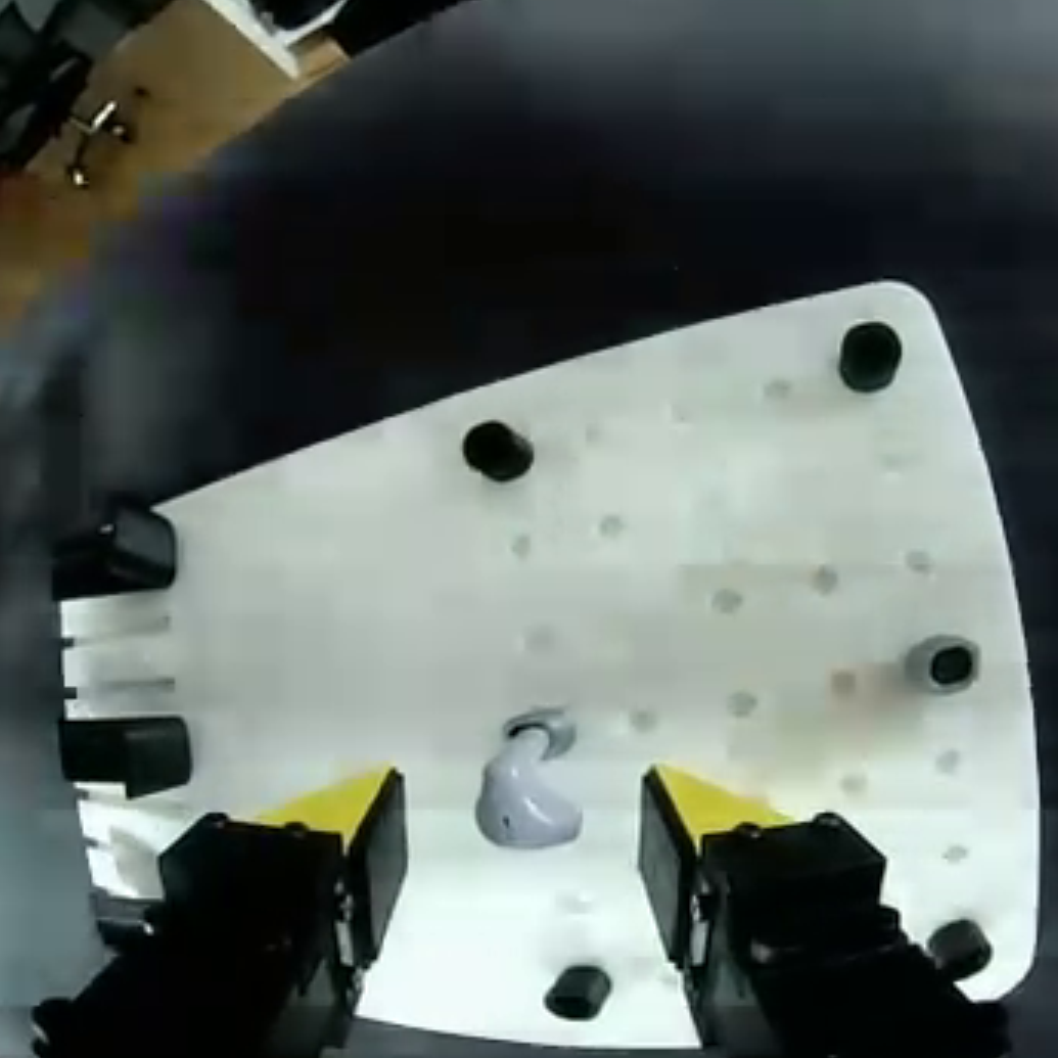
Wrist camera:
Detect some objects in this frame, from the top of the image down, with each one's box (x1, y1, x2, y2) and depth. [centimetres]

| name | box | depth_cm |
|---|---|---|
| white pegboard | [150, 285, 1040, 1046] | 12.3 |
| gray plastic hook | [475, 708, 583, 849] | 9.8 |

